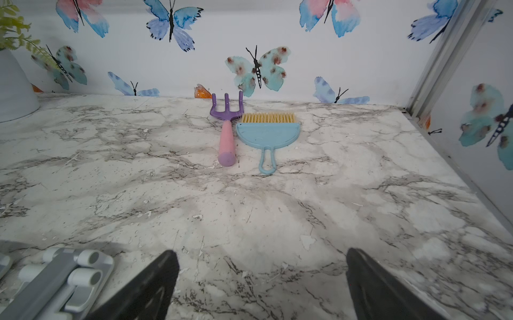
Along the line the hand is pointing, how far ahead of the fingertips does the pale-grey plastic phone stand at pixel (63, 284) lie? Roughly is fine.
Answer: 0.03 metres
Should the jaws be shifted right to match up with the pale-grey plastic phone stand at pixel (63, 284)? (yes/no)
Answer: no
